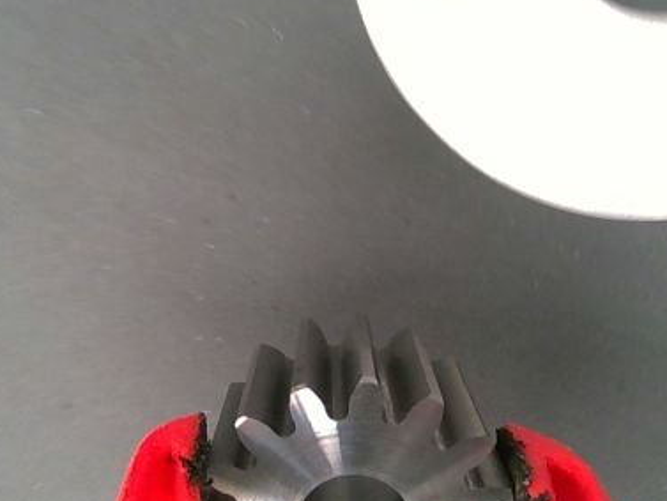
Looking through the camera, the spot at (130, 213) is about 170 millimetres away.
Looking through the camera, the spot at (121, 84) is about 164 millimetres away.
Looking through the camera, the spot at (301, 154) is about 167 millimetres away.
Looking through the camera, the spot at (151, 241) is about 171 millimetres away.
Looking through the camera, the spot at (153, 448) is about 86 millimetres away.
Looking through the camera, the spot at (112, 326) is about 175 millimetres away.
